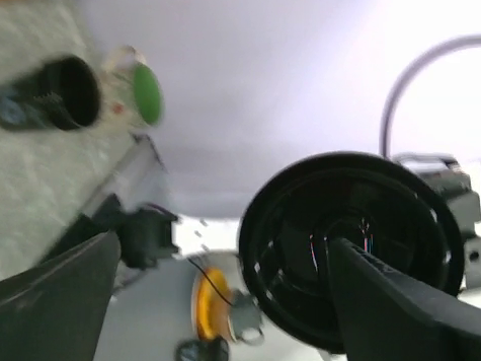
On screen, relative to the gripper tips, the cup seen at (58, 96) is higher.
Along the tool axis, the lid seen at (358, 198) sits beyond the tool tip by 1 inch.
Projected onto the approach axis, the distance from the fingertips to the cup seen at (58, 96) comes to 11 inches.
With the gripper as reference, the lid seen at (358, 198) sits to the right.
